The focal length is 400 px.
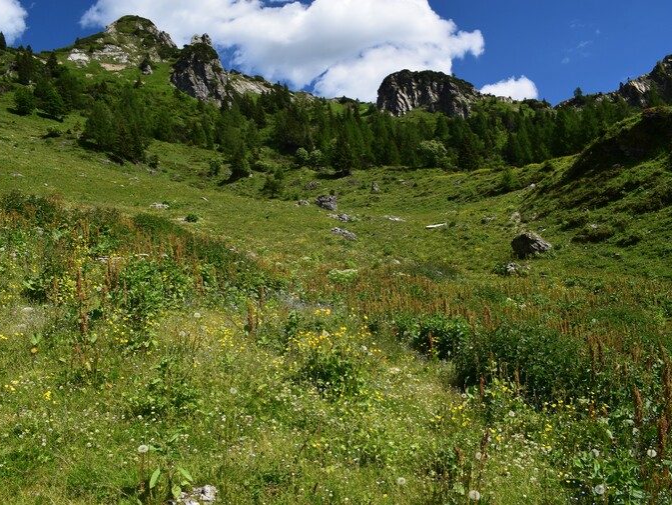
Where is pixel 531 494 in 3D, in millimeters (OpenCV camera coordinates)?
(2088, 2582, 4289)

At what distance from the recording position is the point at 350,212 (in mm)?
54714

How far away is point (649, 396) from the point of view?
601 cm

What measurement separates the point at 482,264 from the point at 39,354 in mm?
25694

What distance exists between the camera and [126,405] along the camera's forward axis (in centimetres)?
535

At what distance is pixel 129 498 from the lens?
3.83m

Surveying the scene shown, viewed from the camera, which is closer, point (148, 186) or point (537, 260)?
point (537, 260)

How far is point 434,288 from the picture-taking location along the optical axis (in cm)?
1683

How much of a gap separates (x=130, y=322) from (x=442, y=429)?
6.03 metres

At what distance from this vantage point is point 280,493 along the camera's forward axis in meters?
4.11

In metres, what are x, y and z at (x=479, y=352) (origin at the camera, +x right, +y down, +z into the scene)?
(2.93, 2.04, 8.18)

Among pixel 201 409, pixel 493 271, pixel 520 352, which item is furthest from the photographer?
pixel 493 271

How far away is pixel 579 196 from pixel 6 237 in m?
39.2

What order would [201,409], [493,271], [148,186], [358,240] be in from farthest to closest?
1. [148,186]
2. [358,240]
3. [493,271]
4. [201,409]

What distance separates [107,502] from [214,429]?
150 cm

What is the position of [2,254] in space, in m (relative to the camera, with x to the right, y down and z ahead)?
(-8.24, 0.05, 9.63)

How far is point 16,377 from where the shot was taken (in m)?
5.65

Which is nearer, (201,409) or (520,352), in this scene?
(201,409)

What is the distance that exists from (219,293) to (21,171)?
33864mm

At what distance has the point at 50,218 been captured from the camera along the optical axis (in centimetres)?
1395

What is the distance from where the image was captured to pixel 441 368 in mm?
8434

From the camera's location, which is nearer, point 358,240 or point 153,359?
point 153,359

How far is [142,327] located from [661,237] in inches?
1156
